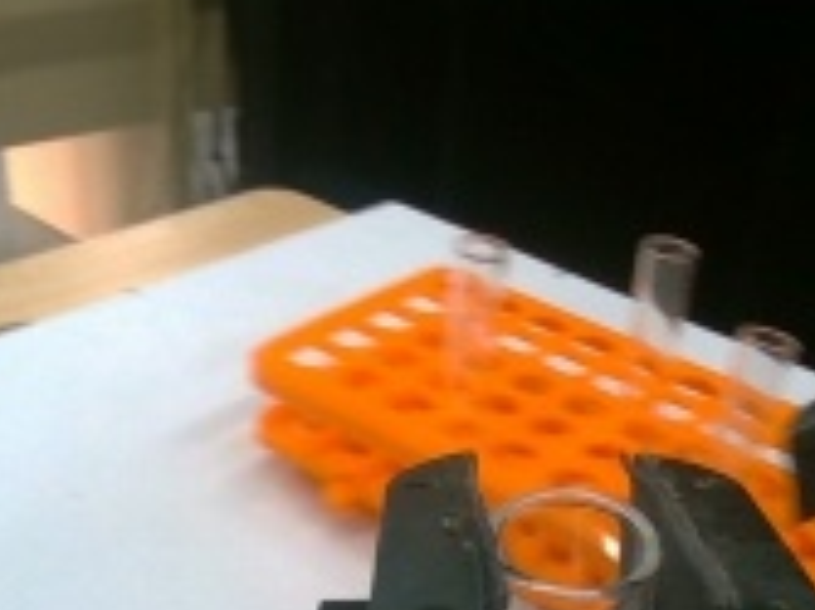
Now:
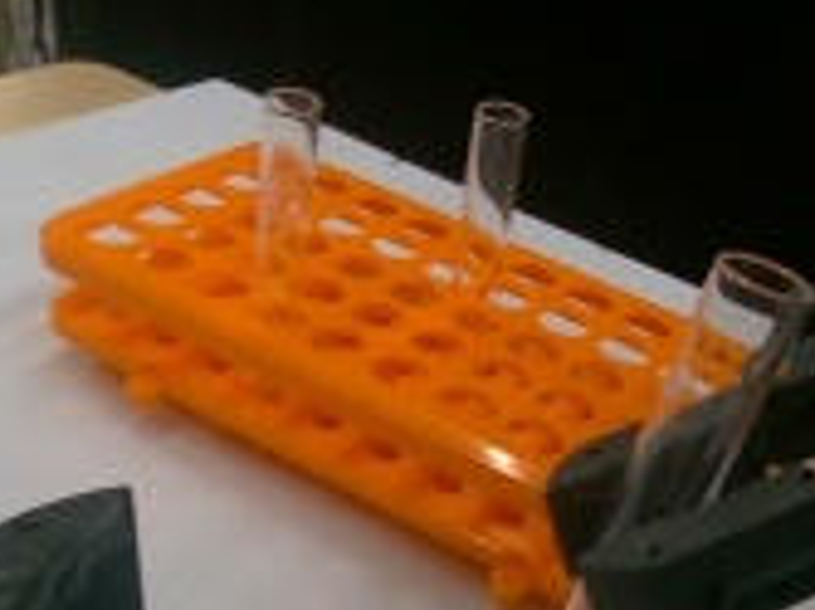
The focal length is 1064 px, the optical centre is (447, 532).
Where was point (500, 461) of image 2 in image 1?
hidden
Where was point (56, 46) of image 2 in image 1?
[235, 160]
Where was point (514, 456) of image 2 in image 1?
hidden
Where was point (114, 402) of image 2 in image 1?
[311, 506]
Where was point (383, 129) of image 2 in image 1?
[538, 229]
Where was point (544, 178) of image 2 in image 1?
[696, 271]
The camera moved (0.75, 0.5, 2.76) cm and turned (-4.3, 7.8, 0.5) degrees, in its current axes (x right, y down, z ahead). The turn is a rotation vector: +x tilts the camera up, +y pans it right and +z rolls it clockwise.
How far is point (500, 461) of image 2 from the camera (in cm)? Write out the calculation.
In image 1: hidden, so can't triangulate
Depth ≈ 29.1 cm
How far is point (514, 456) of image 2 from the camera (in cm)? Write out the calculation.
In image 1: hidden, so can't triangulate
Depth ≈ 29.1 cm
